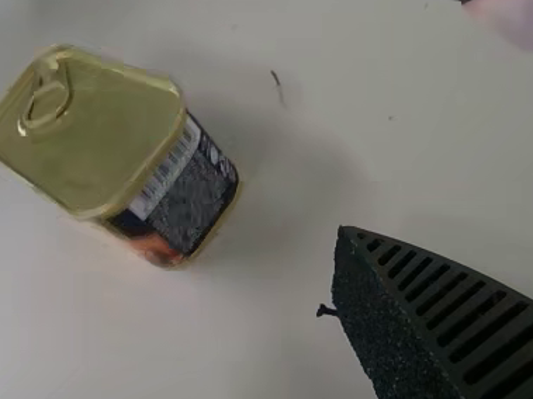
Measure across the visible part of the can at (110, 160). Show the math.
Real size ~ 5.6 cm
Edges: (72, 214), (169, 80)
Size in the image = sqrt((169 - 72)**2 + (214 - 80)**2) = 165 px
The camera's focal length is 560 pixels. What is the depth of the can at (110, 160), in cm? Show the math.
Distance = focal length * real size / size in the image = 560 * 5.6 / 165 = 19.0 cm
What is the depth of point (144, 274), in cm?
22.1
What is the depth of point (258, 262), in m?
0.196
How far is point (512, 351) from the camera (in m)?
0.078
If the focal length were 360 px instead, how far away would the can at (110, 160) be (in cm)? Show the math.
Distance = focal length * real size / size in the image = 360 * 5.6 / 165 = 12.2 cm
